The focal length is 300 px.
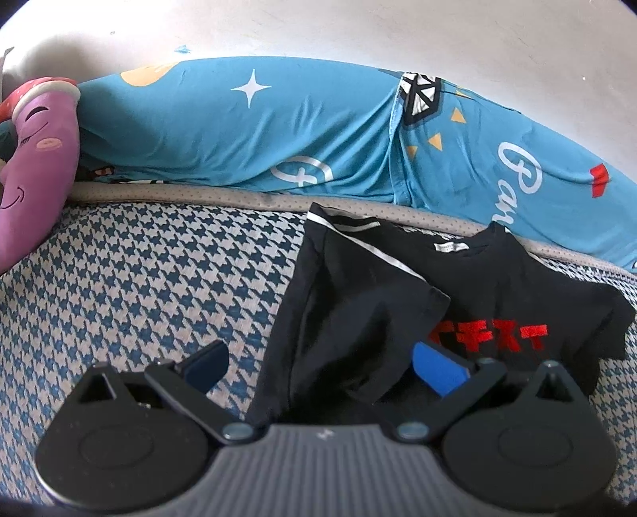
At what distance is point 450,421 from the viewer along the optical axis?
0.204 ft

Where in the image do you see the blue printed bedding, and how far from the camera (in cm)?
(239, 135), 33.2 cm

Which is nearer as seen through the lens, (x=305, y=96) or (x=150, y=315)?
(x=150, y=315)

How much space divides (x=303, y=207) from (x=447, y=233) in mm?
184

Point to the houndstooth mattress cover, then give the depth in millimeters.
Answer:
[159,271], 269 millimeters

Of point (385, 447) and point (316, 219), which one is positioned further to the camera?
point (316, 219)

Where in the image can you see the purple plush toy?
[36,167]

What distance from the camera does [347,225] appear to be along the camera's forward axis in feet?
1.04

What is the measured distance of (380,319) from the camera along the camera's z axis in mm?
228

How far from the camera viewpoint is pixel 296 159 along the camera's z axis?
342 millimetres

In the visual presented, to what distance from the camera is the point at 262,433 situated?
61 millimetres

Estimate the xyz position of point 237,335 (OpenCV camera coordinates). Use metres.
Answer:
(-0.073, 0.051, 0.237)

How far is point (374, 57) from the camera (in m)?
0.33

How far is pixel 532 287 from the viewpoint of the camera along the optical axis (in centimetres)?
28.8

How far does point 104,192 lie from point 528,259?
0.58 meters

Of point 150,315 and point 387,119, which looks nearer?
point 150,315

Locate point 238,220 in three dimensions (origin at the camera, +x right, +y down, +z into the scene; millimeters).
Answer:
(-101, -63, 331)

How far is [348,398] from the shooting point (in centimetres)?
20.7

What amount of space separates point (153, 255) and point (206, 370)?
22.6cm

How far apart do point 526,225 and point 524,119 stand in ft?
0.51

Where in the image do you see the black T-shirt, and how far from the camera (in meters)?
[398, 302], 0.243 meters
